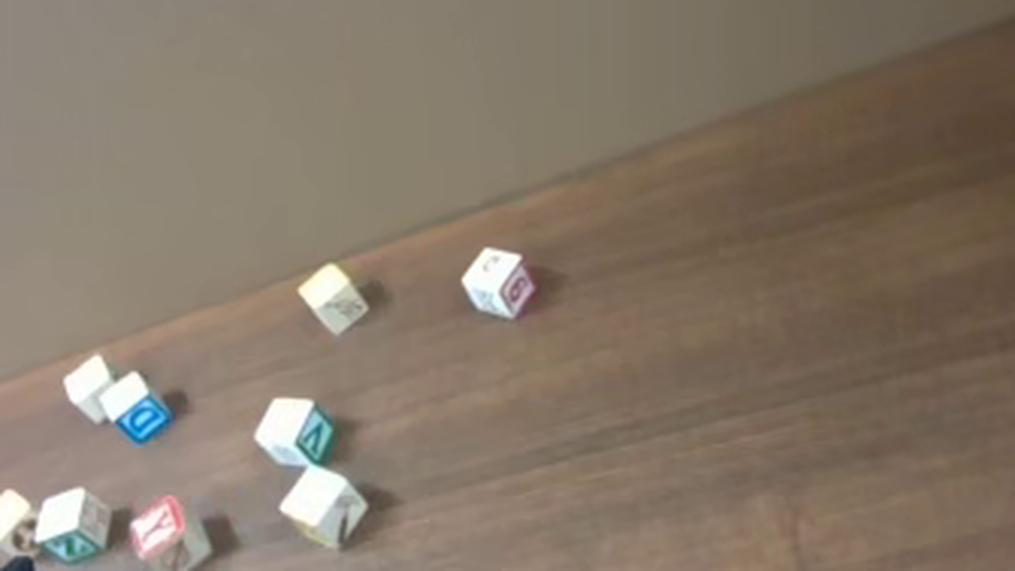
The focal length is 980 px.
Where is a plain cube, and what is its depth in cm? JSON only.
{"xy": [294, 430], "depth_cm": 57.8}
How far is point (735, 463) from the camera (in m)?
0.49
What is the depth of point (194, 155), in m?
0.66
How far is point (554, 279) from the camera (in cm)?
62.8
